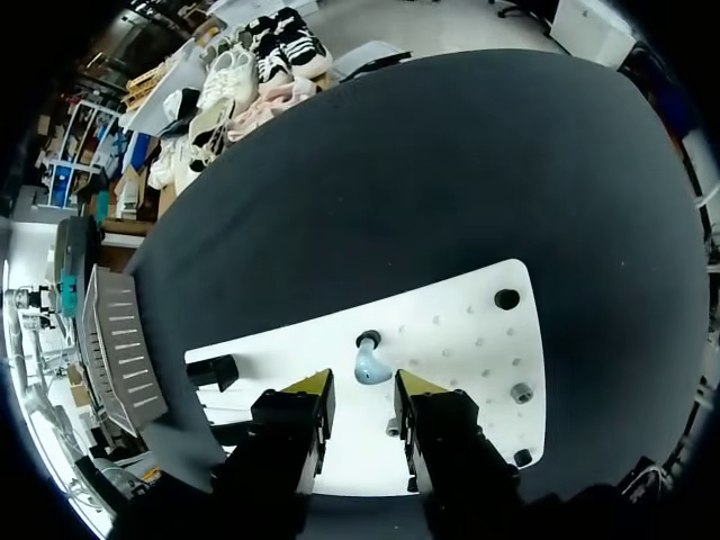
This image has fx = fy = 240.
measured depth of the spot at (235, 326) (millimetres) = 172
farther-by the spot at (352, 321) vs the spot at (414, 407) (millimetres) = 59
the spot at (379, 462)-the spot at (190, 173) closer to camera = spot at (379, 462)
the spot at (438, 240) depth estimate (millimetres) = 132
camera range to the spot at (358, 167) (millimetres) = 144
